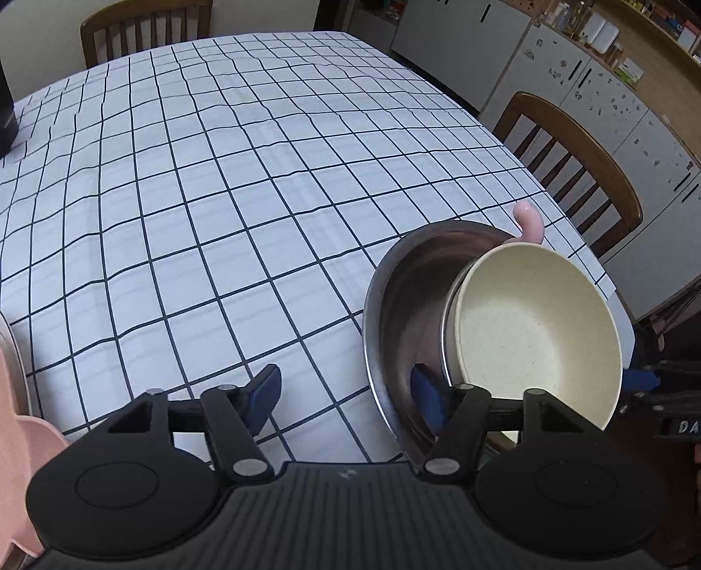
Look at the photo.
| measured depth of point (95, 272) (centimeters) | 18.6 |
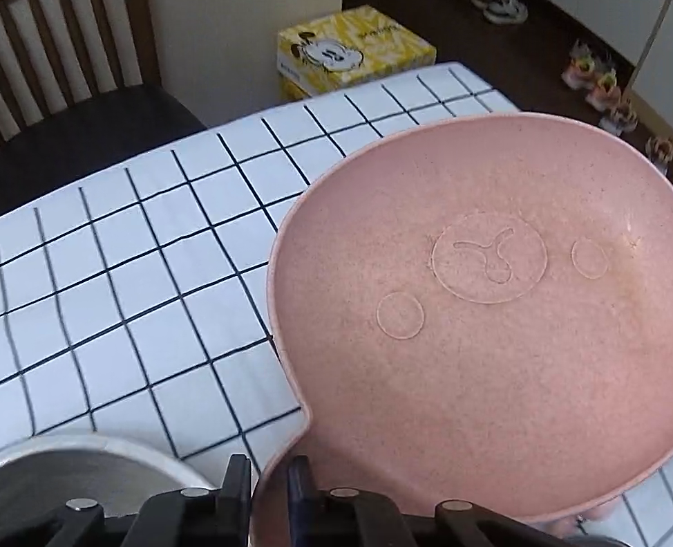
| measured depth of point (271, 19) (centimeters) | 104.4 |
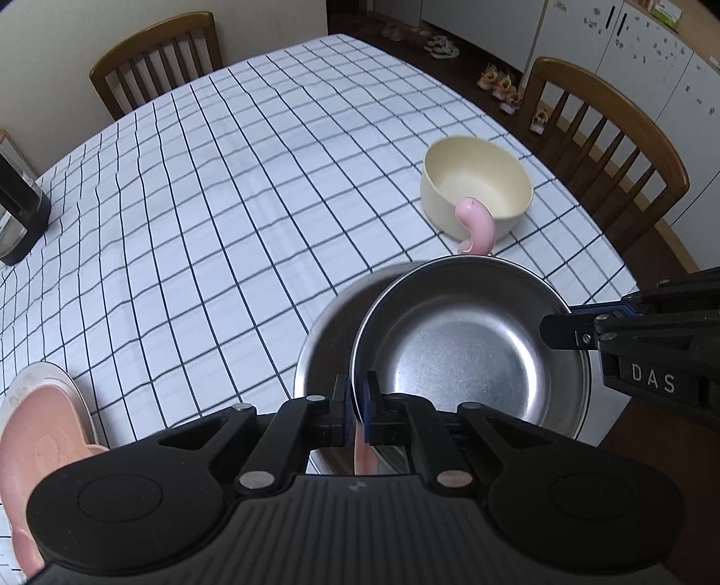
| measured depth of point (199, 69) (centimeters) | 88.8 |
